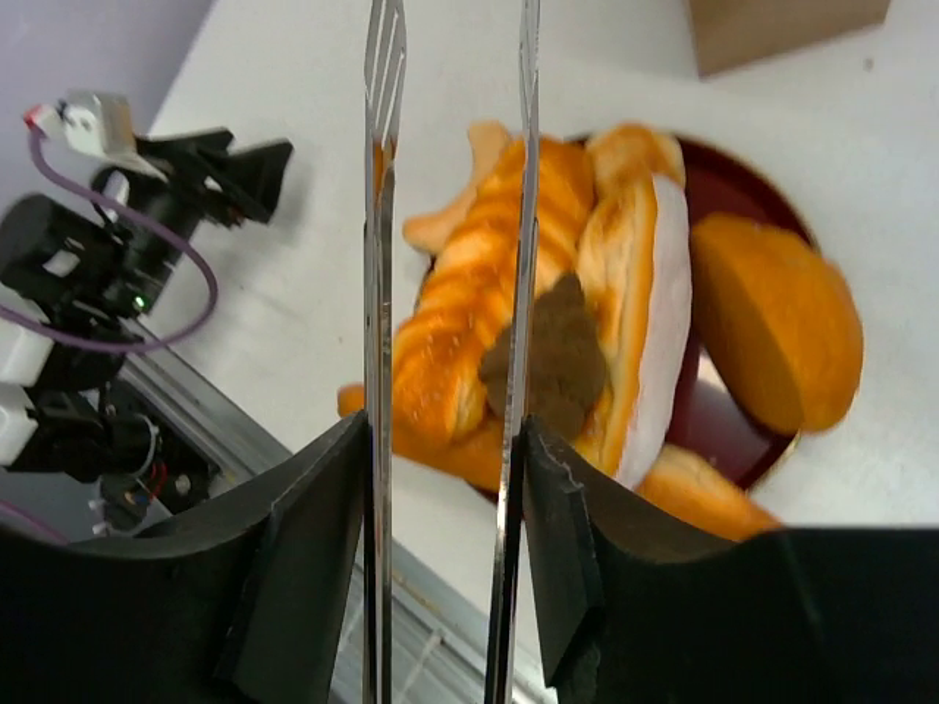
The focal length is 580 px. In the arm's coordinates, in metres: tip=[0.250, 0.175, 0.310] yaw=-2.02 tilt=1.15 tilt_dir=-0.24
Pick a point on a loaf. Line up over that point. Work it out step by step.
Loaf: pixel (457, 308)
Going straight down, the gripper lands at: (633, 465)
Gap right in the image ≈ -0.092 m
Gap up in the image ≈ 0.098 m
Image right, in the arm's axes = (cos(yaw), sin(yaw)) = (cos(-2.02), sin(-2.02)) = (-0.434, -0.901)
Image up, in the arm's axes = (-sin(yaw), cos(yaw)) = (0.901, -0.434)
Move = gap right · image right + gap up · image up = -0.092 · (-0.434, -0.901) + 0.098 · (0.901, -0.434) = (0.128, 0.040) m
Goal = tip + move = (0.250, 0.175) + (0.128, 0.040) = (0.378, 0.215) m
Distance to move = √(0.128² + 0.040²) = 0.134 m
Lined up to begin with (within 0.02 m)? 0.134 ≥ 0.02, so no
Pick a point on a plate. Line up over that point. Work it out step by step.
Plate: pixel (734, 176)
Going straight down, the gripper lands at: (633, 465)
Gap right in the image ≈ 0.084 m
Gap up in the image ≈ 0.199 m
Image right, in the arm's axes = (cos(yaw), sin(yaw)) = (cos(-2.02), sin(-2.02)) = (-0.434, -0.901)
Image up, in the arm's axes = (-sin(yaw), cos(yaw)) = (0.901, -0.434)
Move = gap right · image right + gap up · image up = 0.084 · (-0.434, -0.901) + 0.199 · (0.901, -0.434) = (0.143, -0.162) m
Goal = tip + move = (0.250, 0.175) + (0.143, -0.162) = (0.393, 0.013) m
Distance to move = √(0.143² + (-0.162)²) = 0.216 m
Lined up to begin with (within 0.02 m)? 0.216 ≥ 0.02, so no
